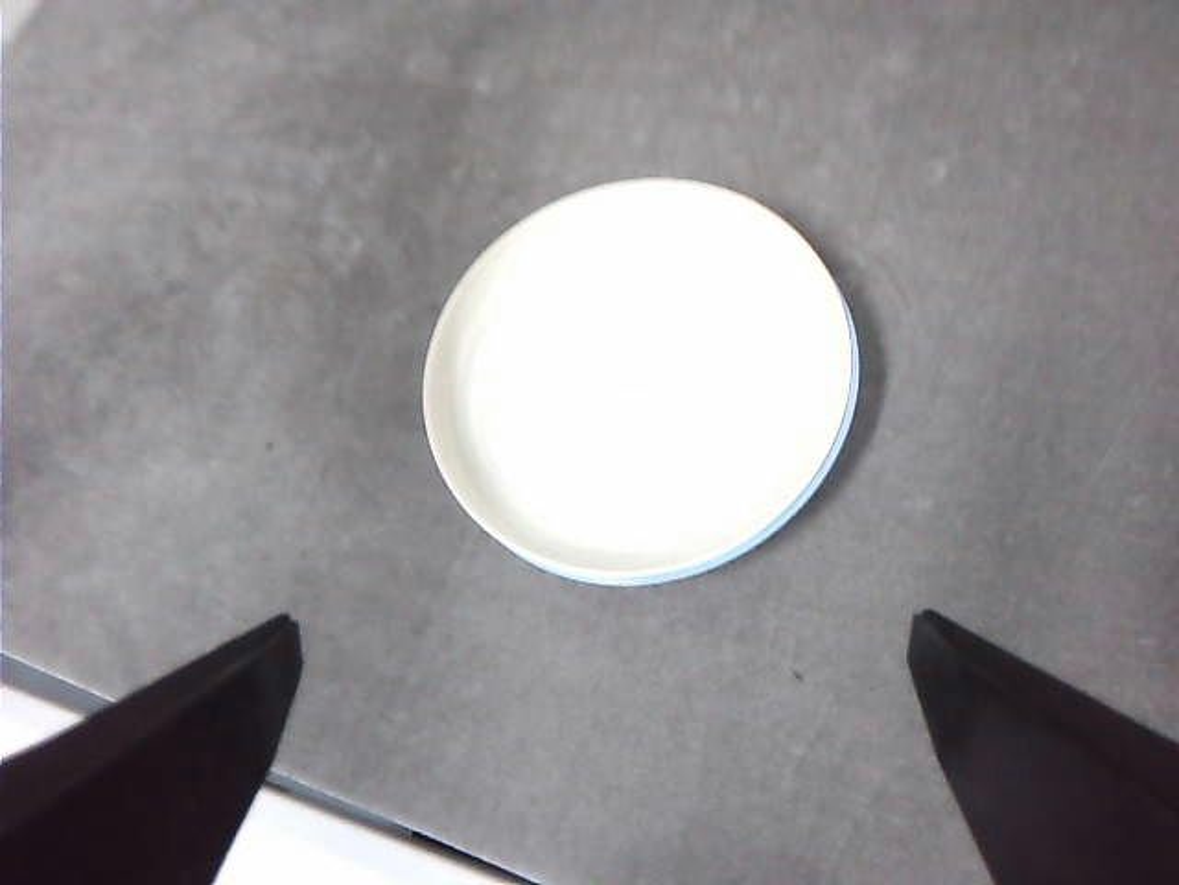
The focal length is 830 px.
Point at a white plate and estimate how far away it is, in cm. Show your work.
Pixel: (643, 378)
Endpoints: (452, 492), (828, 272)
Size in pixels = sqrt((828 - 452)^2 + (492 - 272)^2) = 436 px
Actual size: about 20.4 cm
Distance = focal length * actual size / size in pixels = 830 * 20.4 / 436 = 38.8 cm
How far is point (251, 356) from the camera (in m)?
0.50
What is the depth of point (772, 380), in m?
0.39
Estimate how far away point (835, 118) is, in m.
0.45
